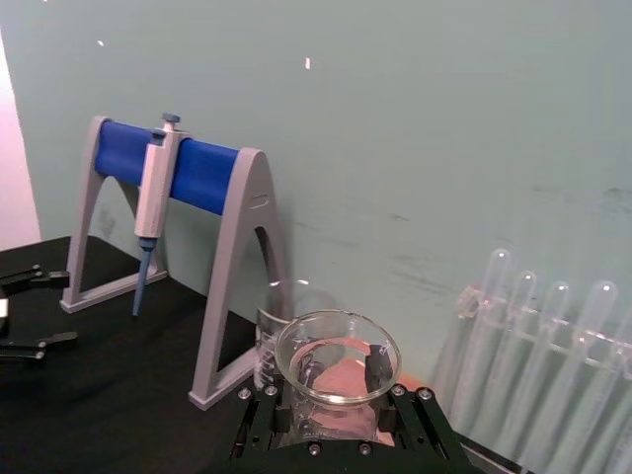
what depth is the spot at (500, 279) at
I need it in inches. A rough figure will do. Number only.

14

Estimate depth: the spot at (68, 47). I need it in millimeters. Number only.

693

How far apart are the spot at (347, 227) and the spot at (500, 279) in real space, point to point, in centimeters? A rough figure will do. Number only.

17

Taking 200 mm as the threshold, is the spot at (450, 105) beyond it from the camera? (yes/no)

Yes

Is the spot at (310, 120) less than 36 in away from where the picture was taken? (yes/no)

Yes

